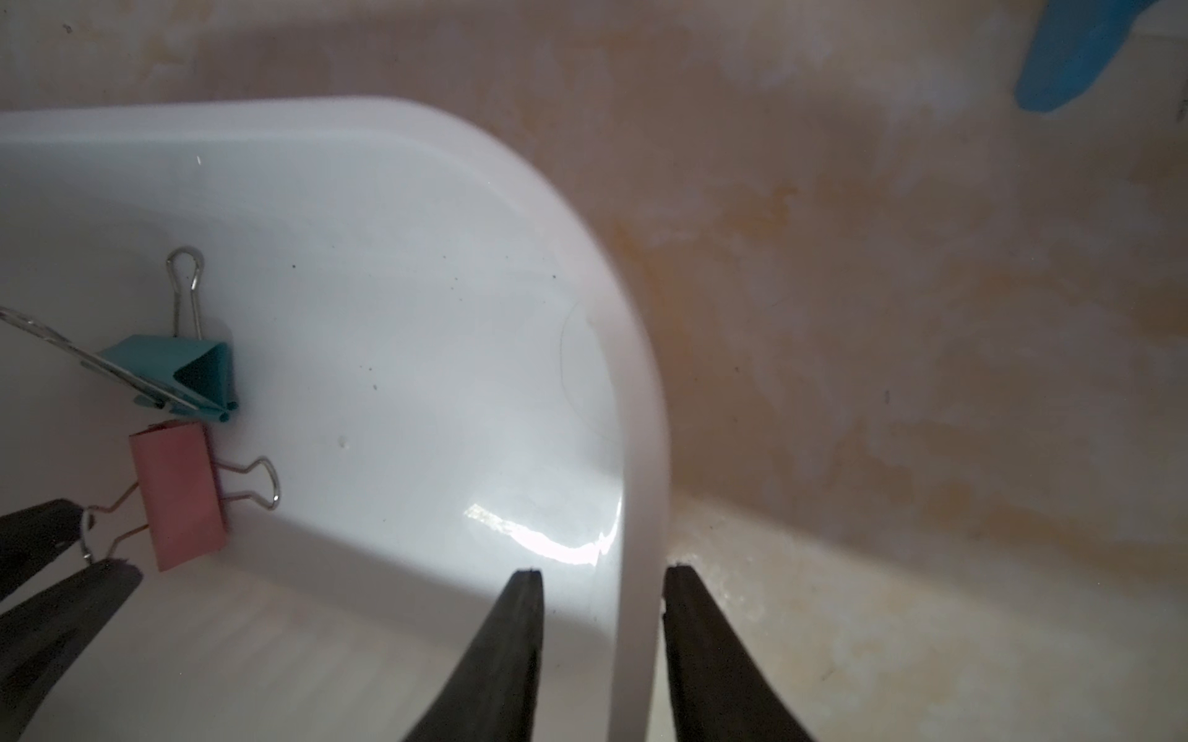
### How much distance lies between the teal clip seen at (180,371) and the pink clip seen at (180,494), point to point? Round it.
around 5 centimeters

